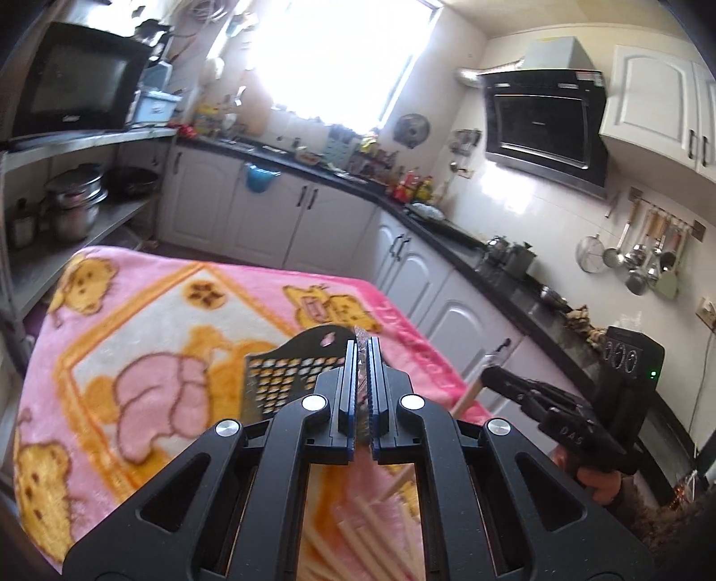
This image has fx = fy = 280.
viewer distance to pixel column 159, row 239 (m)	1.3
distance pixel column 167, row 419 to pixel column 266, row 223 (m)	1.4
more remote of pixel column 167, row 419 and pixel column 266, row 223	pixel column 266, row 223
